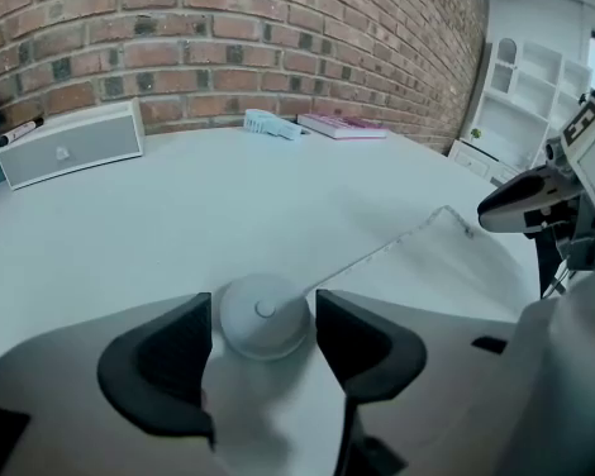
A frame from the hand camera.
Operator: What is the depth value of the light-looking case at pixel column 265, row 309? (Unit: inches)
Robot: 3.8 in
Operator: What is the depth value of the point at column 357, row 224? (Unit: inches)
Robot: 7.8 in
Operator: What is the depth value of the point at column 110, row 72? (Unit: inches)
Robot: 6.4 in
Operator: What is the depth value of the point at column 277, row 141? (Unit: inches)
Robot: 13.6 in
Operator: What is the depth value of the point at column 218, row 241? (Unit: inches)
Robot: 5.8 in
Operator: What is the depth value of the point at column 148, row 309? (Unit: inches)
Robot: 2.4 in
